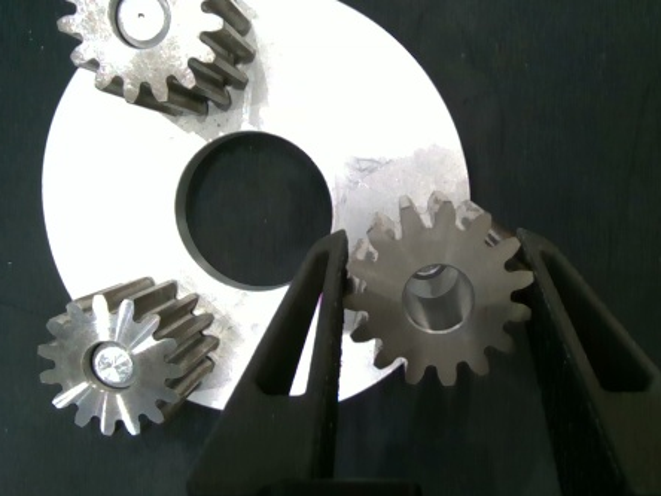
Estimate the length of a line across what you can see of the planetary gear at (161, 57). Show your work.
Actual size ≈ 4.7 cm
Opposite edges: (72, 57), (253, 57)
Size in the image = 253 - 72 = 181 px
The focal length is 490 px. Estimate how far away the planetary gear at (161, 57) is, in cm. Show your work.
Depth = focal length · actual size / size in the image = 490 · 4.7 / 181 = 12.7 cm
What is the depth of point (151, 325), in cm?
13.3
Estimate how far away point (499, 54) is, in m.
0.151
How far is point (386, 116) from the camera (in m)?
0.149
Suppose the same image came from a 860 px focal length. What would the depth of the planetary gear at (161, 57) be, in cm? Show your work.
Depth = focal length · actual size / size in the image = 860 · 4.7 / 181 = 22.3 cm
